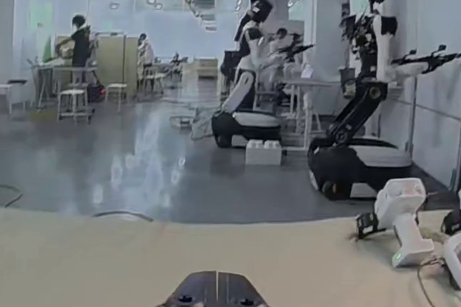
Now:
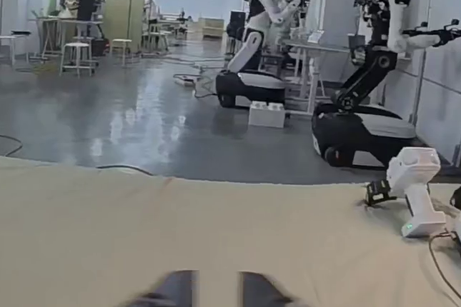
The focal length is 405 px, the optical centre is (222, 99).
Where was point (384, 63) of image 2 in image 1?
[375, 94]
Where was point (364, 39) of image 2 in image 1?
[354, 72]
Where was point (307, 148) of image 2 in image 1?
[305, 184]
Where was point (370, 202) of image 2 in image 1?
[360, 235]
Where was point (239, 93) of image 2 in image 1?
[235, 133]
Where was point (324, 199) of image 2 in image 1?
[315, 235]
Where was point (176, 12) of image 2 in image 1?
[170, 54]
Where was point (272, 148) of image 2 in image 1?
[270, 187]
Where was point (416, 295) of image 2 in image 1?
out of view
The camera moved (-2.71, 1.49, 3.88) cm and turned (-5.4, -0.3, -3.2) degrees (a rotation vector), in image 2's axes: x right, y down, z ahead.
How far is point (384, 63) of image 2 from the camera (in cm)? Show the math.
Same point in image 1: (375, 94)
Lens distortion: too large to triangulate
Depth by eye ≈ 256.8 cm
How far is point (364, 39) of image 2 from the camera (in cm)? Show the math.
Same point in image 1: (354, 72)
Lens distortion: too large to triangulate
Depth by eye ≈ 290.5 cm
